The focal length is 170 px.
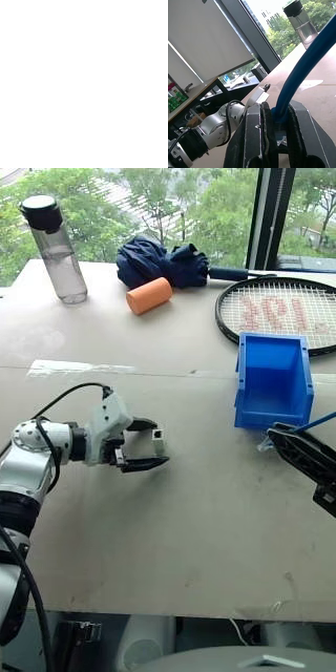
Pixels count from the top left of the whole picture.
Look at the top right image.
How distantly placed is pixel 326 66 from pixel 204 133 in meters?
0.363

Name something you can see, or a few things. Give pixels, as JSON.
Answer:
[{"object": "cable", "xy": [324, 35]}]

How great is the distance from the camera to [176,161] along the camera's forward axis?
12.03 inches

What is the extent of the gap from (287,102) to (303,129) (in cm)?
1.6

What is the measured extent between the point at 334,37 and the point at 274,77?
589 mm

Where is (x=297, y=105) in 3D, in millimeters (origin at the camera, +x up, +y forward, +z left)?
(-11, 84, -23)

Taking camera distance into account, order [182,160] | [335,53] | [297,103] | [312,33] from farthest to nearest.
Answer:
1. [312,33]
2. [335,53]
3. [182,160]
4. [297,103]

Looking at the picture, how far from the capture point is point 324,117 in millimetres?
303

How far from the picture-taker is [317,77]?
0.439 metres

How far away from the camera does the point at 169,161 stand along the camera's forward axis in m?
0.299

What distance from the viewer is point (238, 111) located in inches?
14.17

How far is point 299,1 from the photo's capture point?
578 millimetres

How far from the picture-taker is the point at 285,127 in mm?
84

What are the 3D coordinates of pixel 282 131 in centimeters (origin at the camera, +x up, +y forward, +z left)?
(-2.5, 8.6, -1.6)

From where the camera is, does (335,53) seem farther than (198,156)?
Yes

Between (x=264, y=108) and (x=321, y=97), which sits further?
(x=321, y=97)

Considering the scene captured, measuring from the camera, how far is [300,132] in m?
0.064
